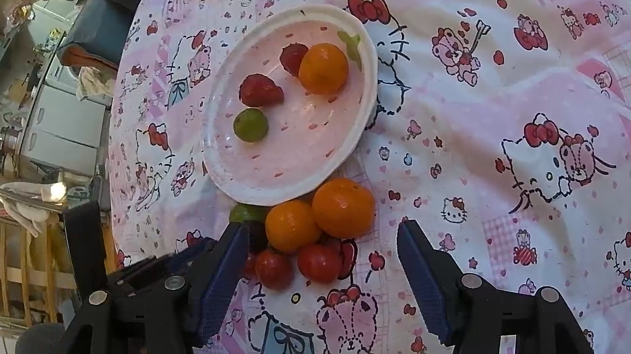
**how far apart the green lime seen at (250, 124) and the pink plate seen at (315, 132)
I need it in metres. Leave out the unit.**
0.063

**The green lime seen at (250, 124) width? I need it in metres. Leave out the unit.**
0.033

**Does the orange seen at (343, 205) measure less than 0.09 metres from side to side?**
yes

